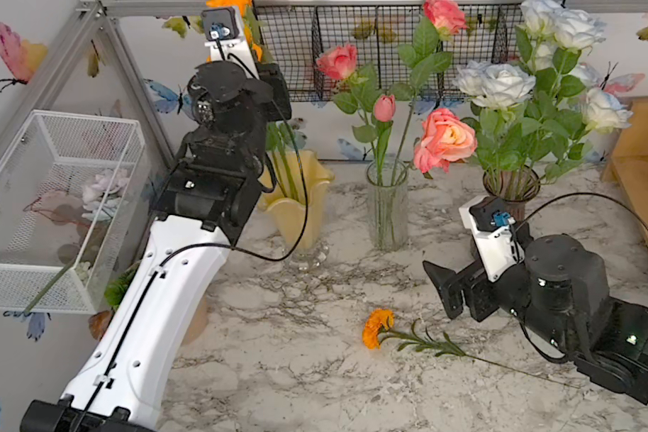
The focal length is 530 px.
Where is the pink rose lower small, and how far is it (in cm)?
(384, 106), 87.2 cm
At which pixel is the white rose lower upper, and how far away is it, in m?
(486, 83), 0.762 m
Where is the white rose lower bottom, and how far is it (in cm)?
(495, 85), 76.2 cm
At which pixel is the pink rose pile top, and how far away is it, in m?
(447, 140), 0.666 m
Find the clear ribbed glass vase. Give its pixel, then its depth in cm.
(387, 179), 99.3 cm
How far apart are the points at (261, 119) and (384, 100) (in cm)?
30.3
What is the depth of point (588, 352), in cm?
51.4
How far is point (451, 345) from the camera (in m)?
0.93
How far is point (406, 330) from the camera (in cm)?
96.1
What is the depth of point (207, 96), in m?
0.50
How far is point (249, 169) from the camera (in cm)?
54.4
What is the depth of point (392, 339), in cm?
94.8
